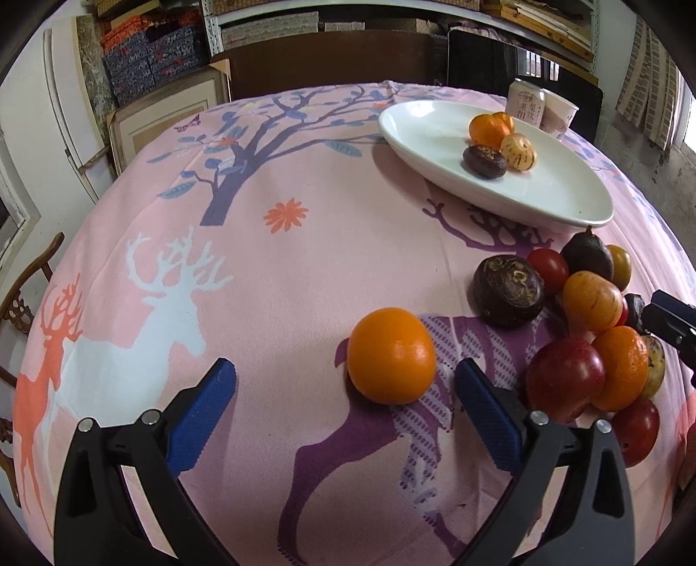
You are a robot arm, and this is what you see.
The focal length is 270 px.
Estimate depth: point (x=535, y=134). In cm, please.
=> Approximately 24.6 cm.
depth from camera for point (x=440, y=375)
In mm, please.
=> Approximately 115 mm.
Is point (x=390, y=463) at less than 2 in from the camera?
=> No.
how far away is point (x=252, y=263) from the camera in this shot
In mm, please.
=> Approximately 160 mm.
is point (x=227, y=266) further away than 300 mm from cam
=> No.
